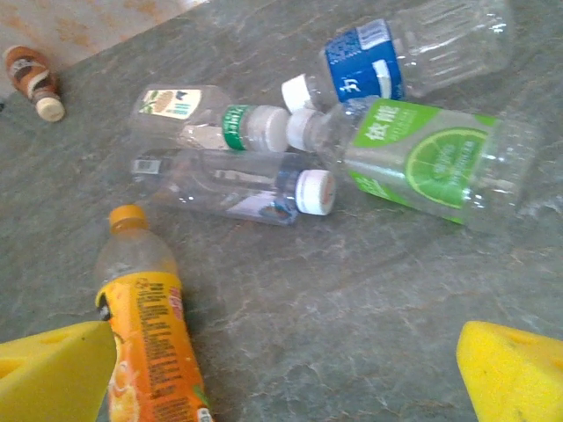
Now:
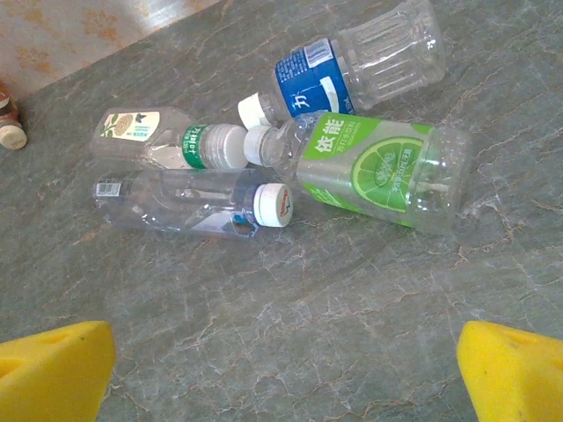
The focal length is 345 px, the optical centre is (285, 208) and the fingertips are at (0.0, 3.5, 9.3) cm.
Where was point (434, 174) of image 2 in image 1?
[498, 169]
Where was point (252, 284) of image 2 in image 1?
[288, 271]
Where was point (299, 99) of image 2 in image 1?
[349, 83]
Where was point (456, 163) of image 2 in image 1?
[523, 160]
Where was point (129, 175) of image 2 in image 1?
[168, 153]
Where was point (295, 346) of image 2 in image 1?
[330, 337]
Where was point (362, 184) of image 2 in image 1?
[416, 176]
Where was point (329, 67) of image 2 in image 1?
[384, 49]
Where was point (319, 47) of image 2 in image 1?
[374, 27]
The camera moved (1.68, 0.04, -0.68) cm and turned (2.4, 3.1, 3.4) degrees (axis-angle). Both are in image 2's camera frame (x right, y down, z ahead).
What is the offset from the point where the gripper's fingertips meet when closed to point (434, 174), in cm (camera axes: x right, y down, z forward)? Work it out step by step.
Match in image 1: (498, 169)
Lens distortion: small
Without the rotation = (498, 169) rotated by (-2.4, -3.1, -3.4) degrees = (470, 173)
Shift in x = 470 − 434 = 36 px
Pixels from centre = 470 − 285 = 185 px
Depth = (focal length × move right − pixels from centre × move ahead) / shift = (345 × 1.68 − 185 × (-0.68)) / 36 = (579.6 − (-125.8)) / 36 = 705.4 / 36 = 19.6 cm
Right of the camera = (x − centre x) × depth / focal length = (434 − 285) × 19.6 / 345 = 8.5 cm
Down from the camera = (y − centre y) × depth / focal length = (174 − 208) × 19.6 / 345 = -1.9 cm
From the fingertips = (right, down, depth) − fingertips = (8.5, -1.9, 19.6) − (0.0, 3.5, 9.3) = (8.5, -5.4, 10.3) cm
Would the fingertips close on that exact spot? no
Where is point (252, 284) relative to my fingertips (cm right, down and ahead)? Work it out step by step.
Match in image 1: (288, 271)
Lens distortion: small
Without the rotation = (288, 271) rotated by (-2.4, -3.1, -3.4) degrees = (273, 286)
Shift in x = 273 − 252 = 21 px
Pixels from centre = 273 − 285 = -12 px
Depth = (focal length × move right − pixels from centre × move ahead) / shift = (345 × 1.68 − (-12) × (-0.68)) / 21 = (579.6 − 8.16) / 21 = 571.44 / 21 = 27.2 cm
Right of the camera = (x − centre x) × depth / focal length = (252 − 285) × 27.2 / 345 = -2.6 cm
Down from the camera = (y − centre y) × depth / focal length = (284 − 208) × 27.2 / 345 = 6.0 cm
From the fingertips = (right, down, depth) − fingertips = (-2.6, 6.0, 27.2) − (0.0, 3.5, 9.3) = (-2.6, 2.5, 17.9) cm
Would the fingertips close on that exact spot? no
